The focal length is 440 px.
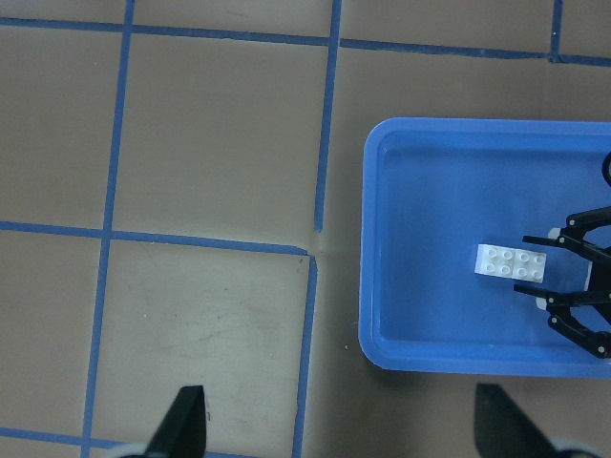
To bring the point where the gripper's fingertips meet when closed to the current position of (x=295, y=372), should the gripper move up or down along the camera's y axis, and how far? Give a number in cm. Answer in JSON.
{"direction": "down", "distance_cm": 10.2}

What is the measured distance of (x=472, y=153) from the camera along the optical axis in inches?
19.47

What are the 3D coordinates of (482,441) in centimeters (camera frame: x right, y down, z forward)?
(5.5, 6.6, 13.9)

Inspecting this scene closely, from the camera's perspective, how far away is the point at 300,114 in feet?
1.658

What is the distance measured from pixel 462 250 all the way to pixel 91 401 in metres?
0.455

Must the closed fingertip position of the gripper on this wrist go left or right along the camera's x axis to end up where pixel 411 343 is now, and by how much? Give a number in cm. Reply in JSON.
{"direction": "right", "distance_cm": 10.3}

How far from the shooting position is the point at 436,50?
0.501 meters

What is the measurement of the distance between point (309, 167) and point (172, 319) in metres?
0.233

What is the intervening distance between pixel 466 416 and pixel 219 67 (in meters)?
0.482

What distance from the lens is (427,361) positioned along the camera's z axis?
1.514ft

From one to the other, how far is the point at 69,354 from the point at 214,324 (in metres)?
0.172

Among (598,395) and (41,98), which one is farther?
(41,98)

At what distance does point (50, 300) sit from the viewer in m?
0.511

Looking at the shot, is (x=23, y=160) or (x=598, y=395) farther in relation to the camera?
(x=23, y=160)

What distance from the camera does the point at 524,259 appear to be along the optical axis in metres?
0.468

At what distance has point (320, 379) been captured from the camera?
495 mm

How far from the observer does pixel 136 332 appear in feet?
1.659

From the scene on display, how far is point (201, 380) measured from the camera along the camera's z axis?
50.1cm

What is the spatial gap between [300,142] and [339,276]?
158 millimetres

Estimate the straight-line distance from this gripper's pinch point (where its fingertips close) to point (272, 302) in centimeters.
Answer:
34.5

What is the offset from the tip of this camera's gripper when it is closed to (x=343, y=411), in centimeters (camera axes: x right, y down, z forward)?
(2.7, 14.4, 33.2)

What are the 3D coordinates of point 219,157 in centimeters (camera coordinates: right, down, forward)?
(-10.2, -8.4, 50.8)

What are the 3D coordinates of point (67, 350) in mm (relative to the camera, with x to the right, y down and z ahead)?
(-277, 138, 509)

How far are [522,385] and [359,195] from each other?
0.276 meters
